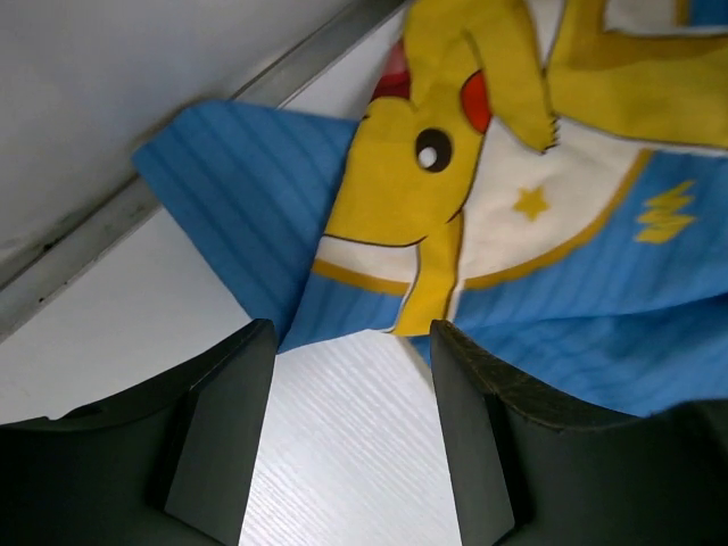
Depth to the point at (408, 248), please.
approximately 18.6 centimetres
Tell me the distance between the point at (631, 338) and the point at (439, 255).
approximately 10.4 centimetres
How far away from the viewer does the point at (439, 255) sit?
approximately 19.4 centimetres
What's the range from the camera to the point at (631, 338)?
approximately 21.1 centimetres
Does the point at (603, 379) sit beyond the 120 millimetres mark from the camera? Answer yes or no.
yes
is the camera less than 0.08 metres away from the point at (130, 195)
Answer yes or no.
no
